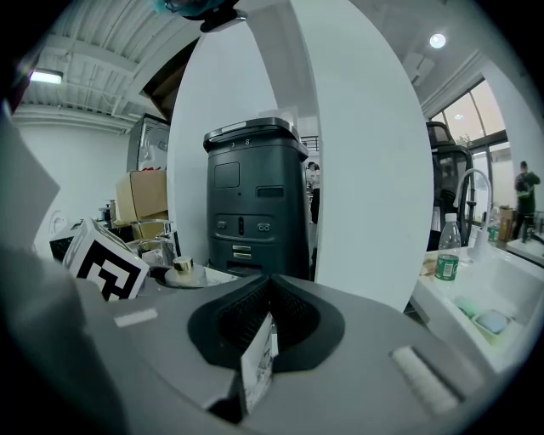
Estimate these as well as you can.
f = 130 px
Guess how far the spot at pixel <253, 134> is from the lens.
~55 cm
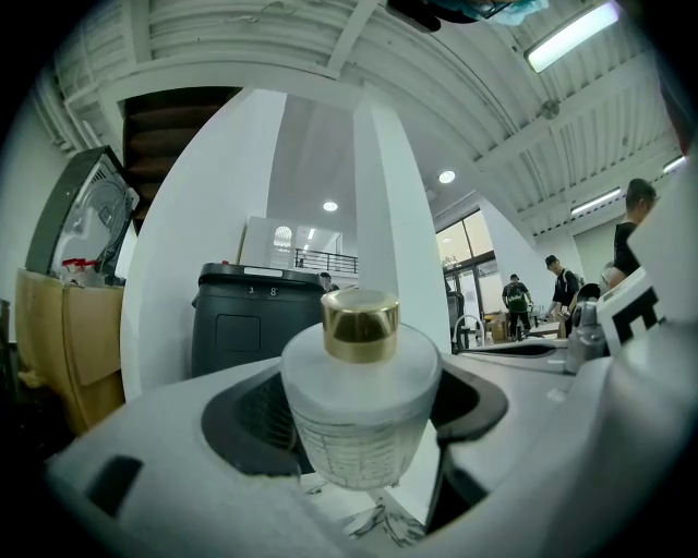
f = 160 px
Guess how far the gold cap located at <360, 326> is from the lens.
~7 cm
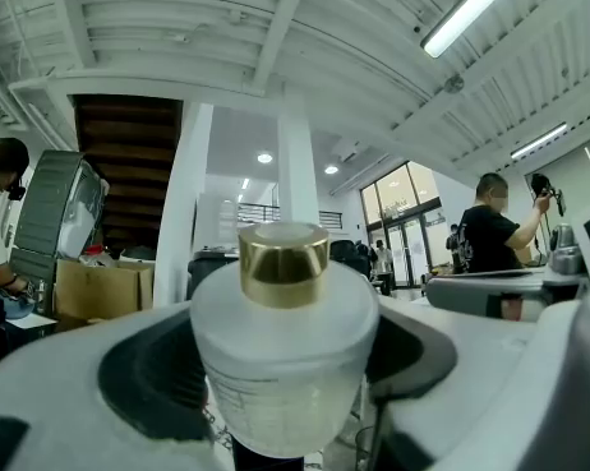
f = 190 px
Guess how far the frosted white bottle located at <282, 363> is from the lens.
~6 cm
